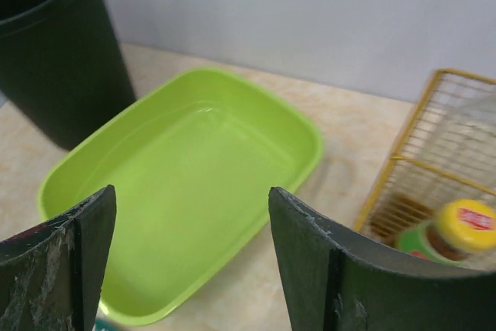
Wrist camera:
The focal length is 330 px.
Query: How far left/right must the TCP travel to sit in line with the yellow-lidded jar at (471, 227)?
Result: The lateral offset of the yellow-lidded jar at (471, 227) from the gripper fingertips is 6.8 inches right.
